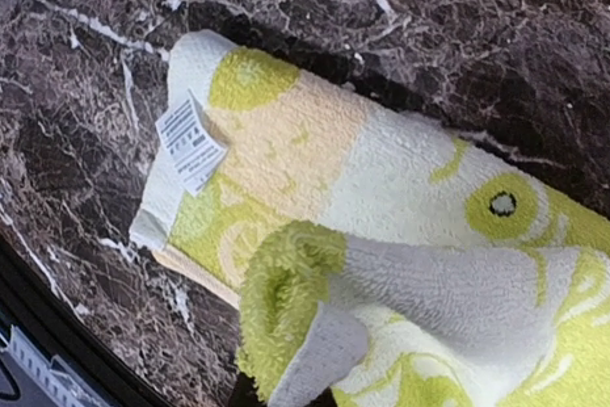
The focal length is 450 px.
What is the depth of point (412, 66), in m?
0.156
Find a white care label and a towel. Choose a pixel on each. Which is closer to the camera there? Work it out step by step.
White care label: pixel (196, 152), depth ≈ 18.0 cm
Towel: pixel (541, 332), depth ≈ 11.7 cm
Comparison: 11.7 < 18.0
Closer: towel
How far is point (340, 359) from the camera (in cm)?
8.2
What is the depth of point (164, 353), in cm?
23.8
